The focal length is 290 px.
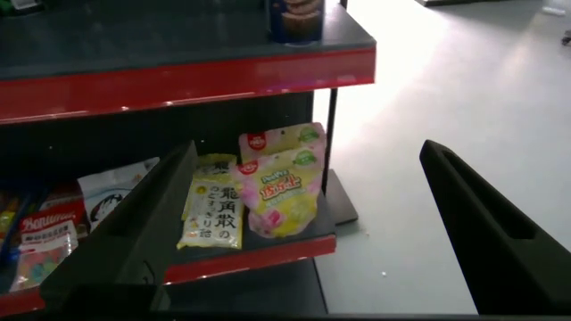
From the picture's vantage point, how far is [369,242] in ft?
4.209

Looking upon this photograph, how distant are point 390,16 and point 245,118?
2.792m

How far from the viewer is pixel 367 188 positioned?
1.475 metres

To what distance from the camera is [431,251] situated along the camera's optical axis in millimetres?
1277

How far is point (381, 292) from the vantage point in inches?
45.53

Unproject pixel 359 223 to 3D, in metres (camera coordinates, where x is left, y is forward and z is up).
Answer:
(-0.333, 1.337, -0.274)

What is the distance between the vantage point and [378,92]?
6.634 feet

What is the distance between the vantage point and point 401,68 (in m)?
2.220

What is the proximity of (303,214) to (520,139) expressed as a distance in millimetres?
1858

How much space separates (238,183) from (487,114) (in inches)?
79.37

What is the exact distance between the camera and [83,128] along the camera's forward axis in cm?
67.1

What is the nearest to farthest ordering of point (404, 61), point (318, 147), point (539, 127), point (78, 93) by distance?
point (78, 93)
point (318, 147)
point (539, 127)
point (404, 61)

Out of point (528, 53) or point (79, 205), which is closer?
point (79, 205)

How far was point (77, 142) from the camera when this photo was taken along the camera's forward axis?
0.692 m

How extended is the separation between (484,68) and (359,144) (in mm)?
1396

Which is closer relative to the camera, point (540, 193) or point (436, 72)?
point (540, 193)

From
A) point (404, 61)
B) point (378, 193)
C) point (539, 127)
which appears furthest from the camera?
point (404, 61)

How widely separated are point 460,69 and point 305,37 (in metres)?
2.402

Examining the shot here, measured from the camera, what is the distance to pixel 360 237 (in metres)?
1.295

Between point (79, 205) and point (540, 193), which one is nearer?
point (79, 205)

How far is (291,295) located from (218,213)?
0.461m

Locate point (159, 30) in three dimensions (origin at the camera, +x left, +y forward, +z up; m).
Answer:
(0.158, 0.360, 0.164)

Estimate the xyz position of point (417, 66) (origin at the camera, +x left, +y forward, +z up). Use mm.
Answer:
(-1004, 2240, 741)
